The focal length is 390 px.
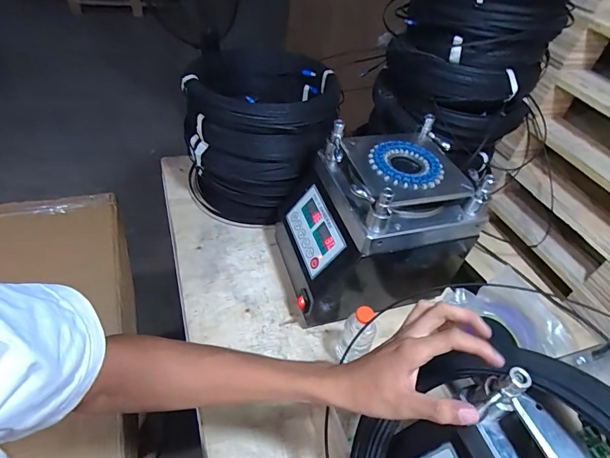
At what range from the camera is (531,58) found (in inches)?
31.31

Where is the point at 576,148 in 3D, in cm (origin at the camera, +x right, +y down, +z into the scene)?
(63.9, -18.9, 91.1)

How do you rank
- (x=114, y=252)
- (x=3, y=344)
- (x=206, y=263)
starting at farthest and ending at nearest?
(x=114, y=252) > (x=206, y=263) > (x=3, y=344)

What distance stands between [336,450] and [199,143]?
58.5 centimetres

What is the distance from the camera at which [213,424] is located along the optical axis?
57.0 centimetres

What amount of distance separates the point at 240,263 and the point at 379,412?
479 mm

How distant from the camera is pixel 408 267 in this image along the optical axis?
742mm

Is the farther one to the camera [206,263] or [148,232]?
[148,232]

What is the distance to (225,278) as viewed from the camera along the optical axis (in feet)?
2.484

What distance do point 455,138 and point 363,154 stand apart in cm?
34.6

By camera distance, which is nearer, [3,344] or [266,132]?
[3,344]

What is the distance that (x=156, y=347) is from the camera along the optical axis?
40.3 cm

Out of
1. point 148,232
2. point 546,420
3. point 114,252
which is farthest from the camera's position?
point 148,232

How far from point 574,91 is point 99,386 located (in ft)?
3.468

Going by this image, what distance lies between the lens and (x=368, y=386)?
380 millimetres

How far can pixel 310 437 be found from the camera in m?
0.575

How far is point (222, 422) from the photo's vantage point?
57.5 centimetres

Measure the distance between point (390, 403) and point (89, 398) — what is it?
0.965 feet

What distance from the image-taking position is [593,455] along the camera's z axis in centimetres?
33.4

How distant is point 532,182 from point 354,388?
0.854 m

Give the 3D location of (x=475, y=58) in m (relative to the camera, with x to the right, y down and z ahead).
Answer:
(0.337, -0.338, 0.767)

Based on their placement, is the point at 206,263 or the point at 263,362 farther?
the point at 206,263

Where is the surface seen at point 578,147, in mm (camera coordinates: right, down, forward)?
(641, -191, 909)
